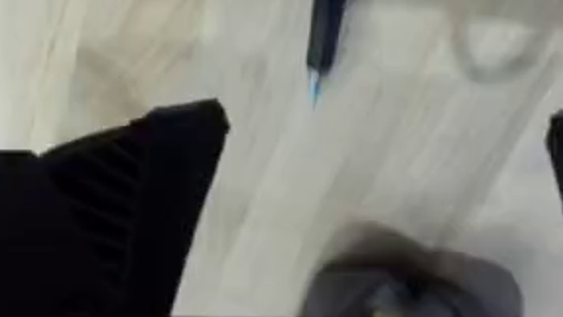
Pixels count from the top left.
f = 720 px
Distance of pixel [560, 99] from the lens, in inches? 10.7
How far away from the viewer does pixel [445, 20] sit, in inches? 10.4
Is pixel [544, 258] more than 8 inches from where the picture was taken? Yes.
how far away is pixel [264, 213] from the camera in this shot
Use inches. 13.5
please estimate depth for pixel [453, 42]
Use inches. 10.5
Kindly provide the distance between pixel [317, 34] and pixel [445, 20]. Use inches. 1.9
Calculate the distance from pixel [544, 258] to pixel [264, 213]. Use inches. 5.1
